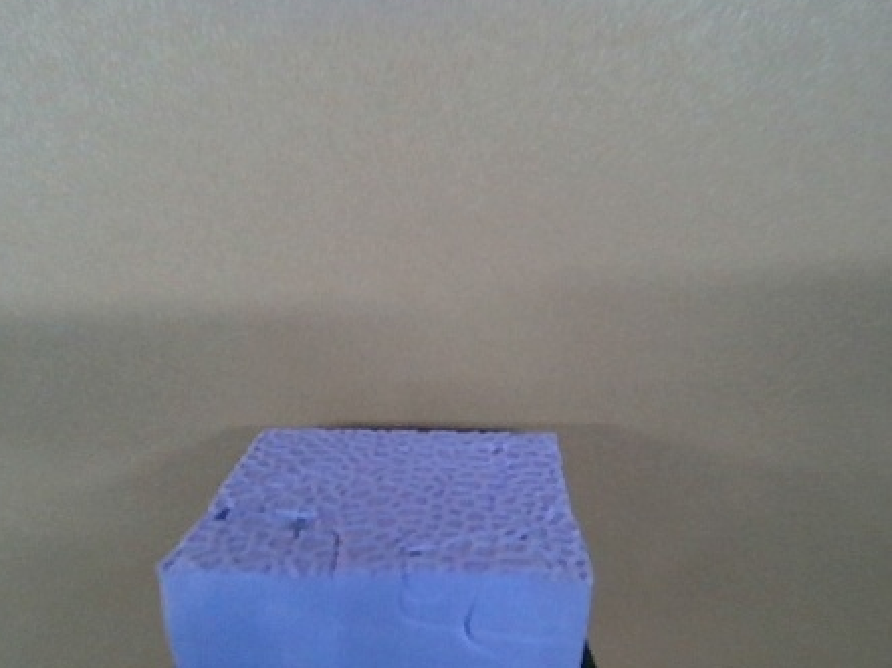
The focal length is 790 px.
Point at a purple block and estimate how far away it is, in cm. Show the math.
Location: (376, 594)
Endpoints: (170, 635), (584, 635)
Size in the image = 584 - 170 = 414 px
Actual size ≈ 5.7 cm
Distance from the camera = focal length · actual size / size in the image = 790 · 5.7 / 414 = 10.9 cm
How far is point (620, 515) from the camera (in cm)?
17.8
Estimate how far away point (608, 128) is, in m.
0.158
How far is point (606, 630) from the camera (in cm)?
18.5
